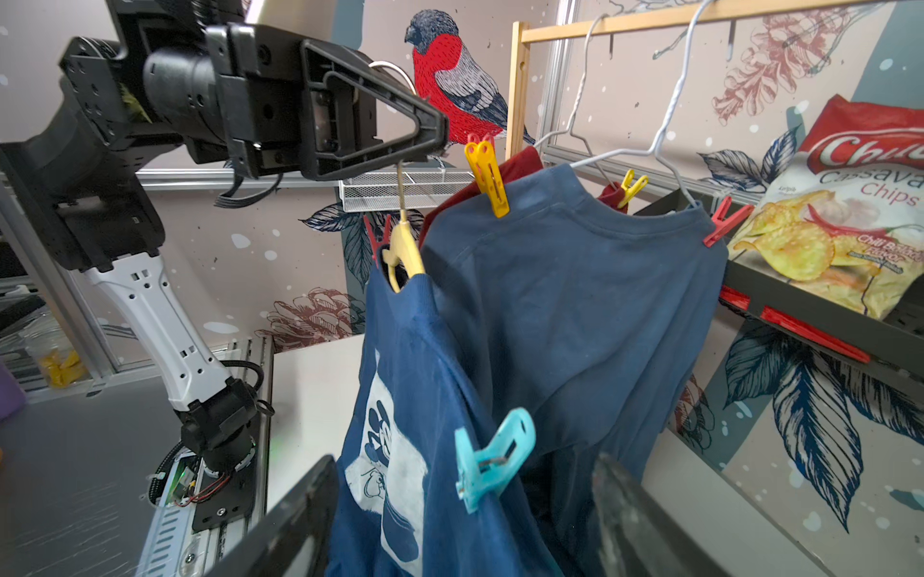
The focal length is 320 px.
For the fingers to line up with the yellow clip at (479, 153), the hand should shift 1 centimeter right.
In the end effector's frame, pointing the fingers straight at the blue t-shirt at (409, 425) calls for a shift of 4 centimeters left and 9 centimeters down.
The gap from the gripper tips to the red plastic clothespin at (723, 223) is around 41 centimeters.
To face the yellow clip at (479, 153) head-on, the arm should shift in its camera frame up.
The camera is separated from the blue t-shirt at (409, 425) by 23 centimeters.
